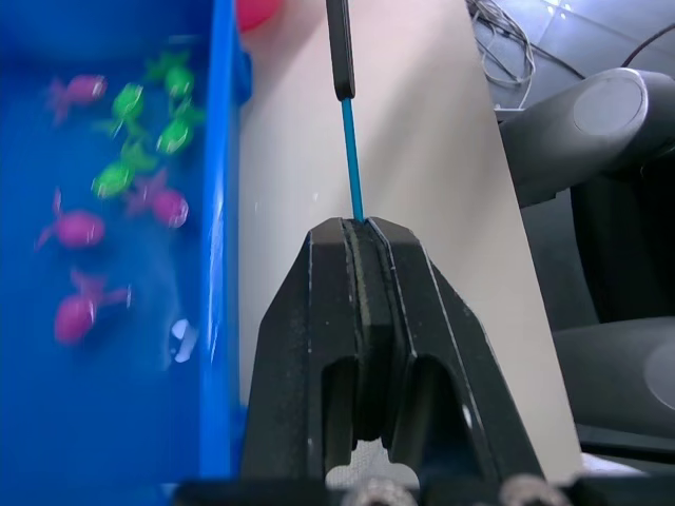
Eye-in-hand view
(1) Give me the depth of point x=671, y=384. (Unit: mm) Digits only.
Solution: 333
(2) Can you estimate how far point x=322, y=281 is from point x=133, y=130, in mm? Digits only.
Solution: 233
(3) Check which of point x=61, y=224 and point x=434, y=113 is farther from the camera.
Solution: point x=434, y=113
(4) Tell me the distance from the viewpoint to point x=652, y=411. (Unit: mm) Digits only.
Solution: 343
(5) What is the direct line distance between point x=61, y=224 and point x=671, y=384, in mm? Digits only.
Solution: 454
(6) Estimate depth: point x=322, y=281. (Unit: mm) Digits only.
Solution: 65
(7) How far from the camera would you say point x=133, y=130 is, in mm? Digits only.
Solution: 249
